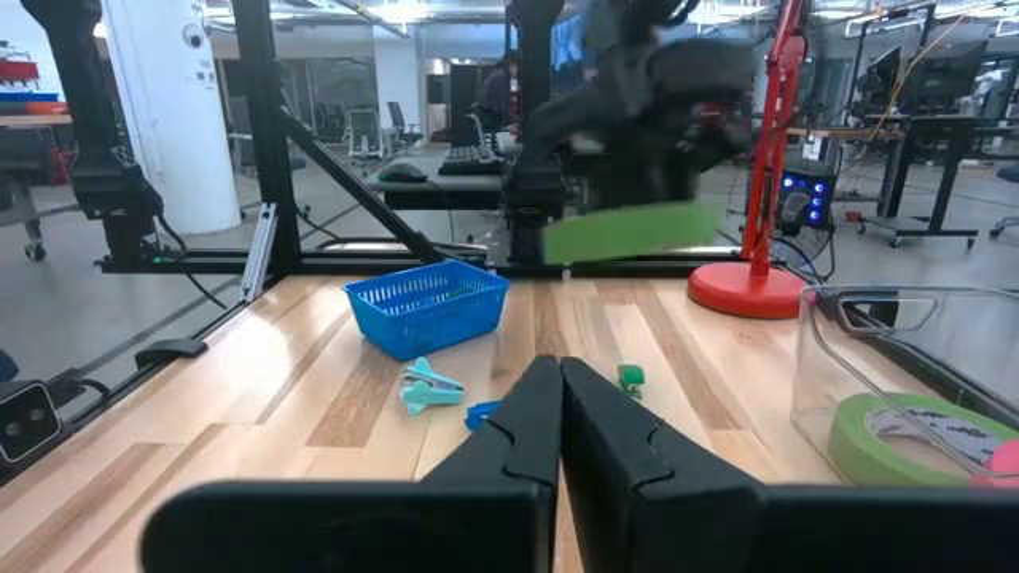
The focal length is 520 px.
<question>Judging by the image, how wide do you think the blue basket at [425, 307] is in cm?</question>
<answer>About 15.8cm.</answer>
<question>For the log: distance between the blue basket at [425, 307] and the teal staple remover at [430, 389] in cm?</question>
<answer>About 9.5cm.</answer>
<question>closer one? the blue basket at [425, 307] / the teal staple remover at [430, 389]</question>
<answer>The teal staple remover.</answer>
